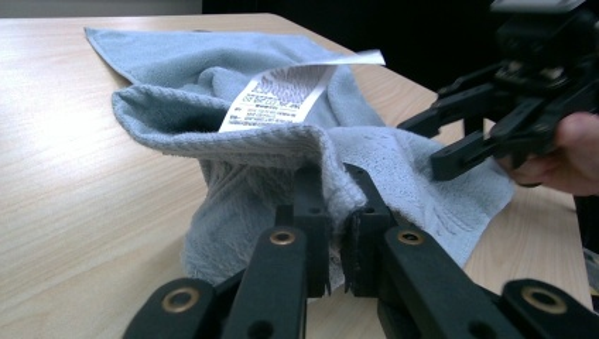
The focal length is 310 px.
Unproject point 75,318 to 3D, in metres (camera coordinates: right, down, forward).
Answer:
(-0.106, 0.070, 0.144)

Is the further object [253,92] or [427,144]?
[427,144]

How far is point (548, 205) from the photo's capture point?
1.151 feet

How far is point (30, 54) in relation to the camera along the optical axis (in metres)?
0.296

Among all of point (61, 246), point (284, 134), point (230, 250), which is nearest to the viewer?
point (284, 134)

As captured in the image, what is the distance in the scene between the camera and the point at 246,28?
53.2cm

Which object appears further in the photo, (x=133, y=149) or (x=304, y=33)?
(x=304, y=33)

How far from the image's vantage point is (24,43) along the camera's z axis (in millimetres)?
308

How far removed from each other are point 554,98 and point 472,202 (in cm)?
8.8

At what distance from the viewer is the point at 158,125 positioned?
0.136m

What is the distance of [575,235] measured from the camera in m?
0.321

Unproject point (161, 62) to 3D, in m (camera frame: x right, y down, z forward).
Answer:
(-0.143, -0.111, 0.315)

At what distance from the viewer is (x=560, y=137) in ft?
0.640

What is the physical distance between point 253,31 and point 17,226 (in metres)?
0.456

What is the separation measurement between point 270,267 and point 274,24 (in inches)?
24.33

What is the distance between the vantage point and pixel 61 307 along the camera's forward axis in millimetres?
145

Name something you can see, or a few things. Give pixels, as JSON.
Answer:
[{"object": "grey towel", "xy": [394, 151]}]

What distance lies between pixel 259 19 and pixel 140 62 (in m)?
0.339
